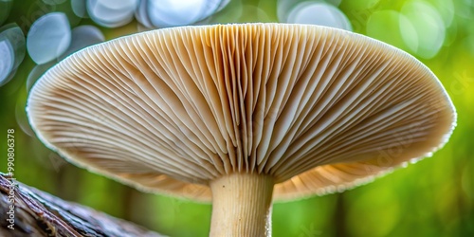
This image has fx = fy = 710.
How long is the mushroom cap near (243, 107) physically in centimetres? Number only.

8

